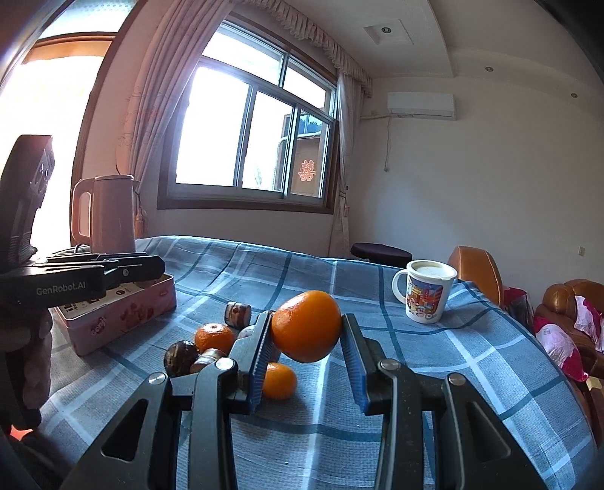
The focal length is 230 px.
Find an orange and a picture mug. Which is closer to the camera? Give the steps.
Orange: pixel (307, 323), depth ≈ 10.2 cm
Picture mug: pixel (429, 278), depth ≈ 34.4 cm
Depths: 10.2 < 34.4
Closer to the camera: orange
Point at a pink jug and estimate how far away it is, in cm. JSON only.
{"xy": [112, 193], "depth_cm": 39.7}
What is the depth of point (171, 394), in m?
0.062
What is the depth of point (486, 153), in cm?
162.9
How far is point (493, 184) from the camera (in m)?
1.650
